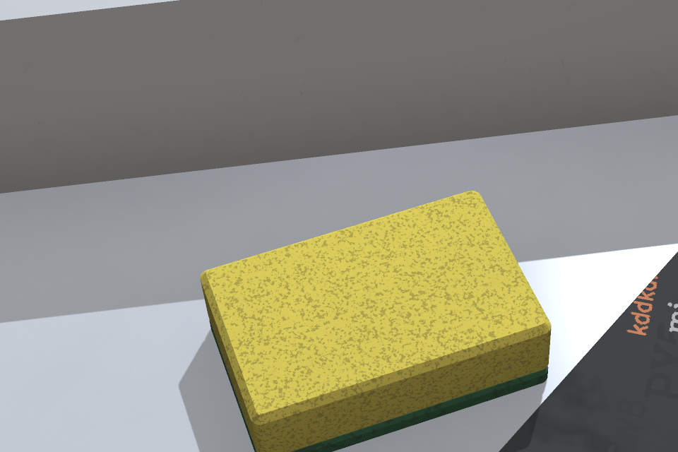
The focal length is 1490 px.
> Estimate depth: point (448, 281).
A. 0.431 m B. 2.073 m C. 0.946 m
A
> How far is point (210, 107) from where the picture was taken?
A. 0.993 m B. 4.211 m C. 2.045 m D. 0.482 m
D
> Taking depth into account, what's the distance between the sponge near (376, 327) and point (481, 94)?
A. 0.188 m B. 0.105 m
B
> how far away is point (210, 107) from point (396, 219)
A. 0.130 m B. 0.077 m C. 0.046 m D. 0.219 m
B
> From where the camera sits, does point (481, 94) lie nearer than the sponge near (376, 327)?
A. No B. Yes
A
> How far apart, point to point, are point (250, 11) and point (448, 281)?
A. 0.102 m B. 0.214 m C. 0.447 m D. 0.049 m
A
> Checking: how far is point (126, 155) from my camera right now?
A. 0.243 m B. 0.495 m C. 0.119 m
B
